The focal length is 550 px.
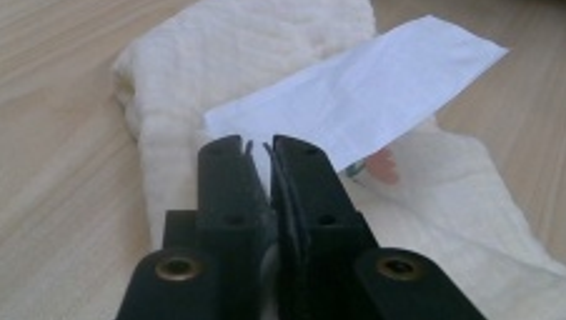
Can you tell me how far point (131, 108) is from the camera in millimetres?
182

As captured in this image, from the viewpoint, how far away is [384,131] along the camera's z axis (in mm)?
140

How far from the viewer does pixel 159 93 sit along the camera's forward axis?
0.589 feet

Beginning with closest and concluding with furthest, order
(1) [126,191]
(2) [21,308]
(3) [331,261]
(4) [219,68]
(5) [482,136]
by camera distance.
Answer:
(3) [331,261] < (2) [21,308] < (1) [126,191] < (4) [219,68] < (5) [482,136]

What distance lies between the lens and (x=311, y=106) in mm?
135

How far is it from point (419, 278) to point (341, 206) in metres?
0.017

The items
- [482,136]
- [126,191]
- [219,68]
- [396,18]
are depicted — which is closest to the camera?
[126,191]

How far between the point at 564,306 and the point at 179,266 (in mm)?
165

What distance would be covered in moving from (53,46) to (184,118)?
0.213 ft

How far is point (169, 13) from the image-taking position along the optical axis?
0.759ft

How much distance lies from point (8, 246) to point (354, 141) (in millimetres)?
99

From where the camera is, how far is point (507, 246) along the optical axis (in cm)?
20.9

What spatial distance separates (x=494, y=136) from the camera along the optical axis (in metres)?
0.251

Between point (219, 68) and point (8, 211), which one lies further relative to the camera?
point (219, 68)

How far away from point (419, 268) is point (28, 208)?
123 mm

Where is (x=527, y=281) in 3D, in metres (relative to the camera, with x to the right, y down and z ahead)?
(0.082, 0.041, 0.199)

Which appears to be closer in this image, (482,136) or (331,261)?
(331,261)

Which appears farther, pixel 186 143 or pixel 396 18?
pixel 396 18

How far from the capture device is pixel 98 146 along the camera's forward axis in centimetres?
17.6

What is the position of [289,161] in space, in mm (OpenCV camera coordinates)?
(1, 0, 99)

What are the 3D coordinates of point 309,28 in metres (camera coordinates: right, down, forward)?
(0.010, -0.051, 0.213)

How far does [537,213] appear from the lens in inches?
8.99

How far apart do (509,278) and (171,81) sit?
0.134 metres
